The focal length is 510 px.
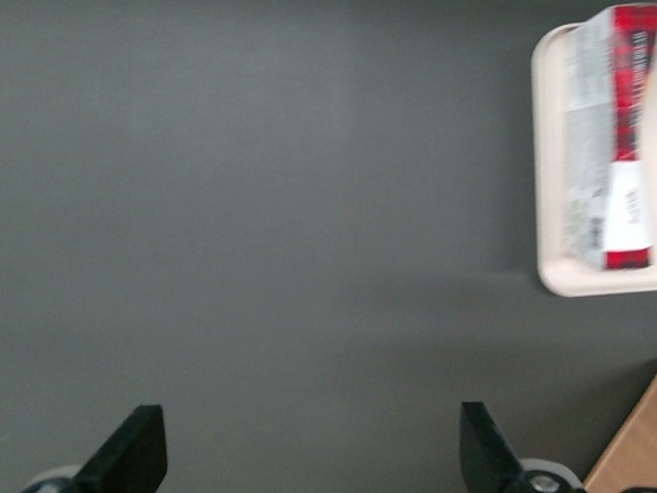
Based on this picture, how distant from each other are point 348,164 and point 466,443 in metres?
0.397

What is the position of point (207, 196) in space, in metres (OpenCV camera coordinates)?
(-0.125, -0.051, 0.527)

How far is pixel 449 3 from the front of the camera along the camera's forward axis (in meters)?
0.480

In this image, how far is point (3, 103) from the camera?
527 mm

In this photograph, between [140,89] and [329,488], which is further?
[329,488]

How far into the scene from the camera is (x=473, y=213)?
0.510 m

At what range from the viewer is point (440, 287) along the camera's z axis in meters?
0.524

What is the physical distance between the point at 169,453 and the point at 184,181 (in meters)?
0.308

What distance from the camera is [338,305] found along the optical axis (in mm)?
535

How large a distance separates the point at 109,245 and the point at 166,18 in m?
0.238

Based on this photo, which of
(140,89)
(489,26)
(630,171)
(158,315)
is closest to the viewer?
(630,171)

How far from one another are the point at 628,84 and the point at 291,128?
0.302 m

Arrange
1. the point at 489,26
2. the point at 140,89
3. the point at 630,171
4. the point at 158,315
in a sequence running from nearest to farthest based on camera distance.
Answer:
1. the point at 630,171
2. the point at 489,26
3. the point at 140,89
4. the point at 158,315

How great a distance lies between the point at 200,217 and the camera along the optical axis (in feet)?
1.743

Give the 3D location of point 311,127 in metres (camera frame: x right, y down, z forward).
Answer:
(-0.017, -0.119, 0.508)

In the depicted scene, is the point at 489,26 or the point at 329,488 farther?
the point at 329,488

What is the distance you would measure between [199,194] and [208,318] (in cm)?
13.3

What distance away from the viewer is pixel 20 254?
1.812 ft

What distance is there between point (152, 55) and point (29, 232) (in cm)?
22.9

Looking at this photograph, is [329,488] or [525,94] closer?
[525,94]

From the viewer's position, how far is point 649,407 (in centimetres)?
50.2

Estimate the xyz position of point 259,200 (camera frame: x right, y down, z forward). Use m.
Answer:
(-0.071, -0.047, 0.523)

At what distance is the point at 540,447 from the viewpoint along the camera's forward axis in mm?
544
